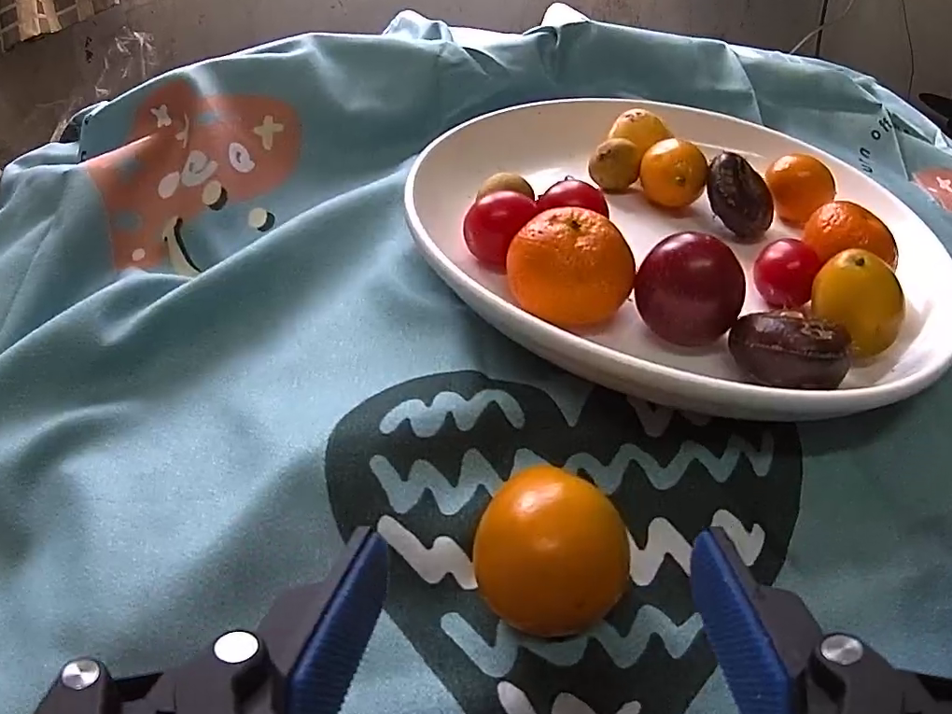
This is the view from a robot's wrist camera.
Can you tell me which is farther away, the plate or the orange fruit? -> the plate
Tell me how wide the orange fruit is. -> about 3.8 centimeters
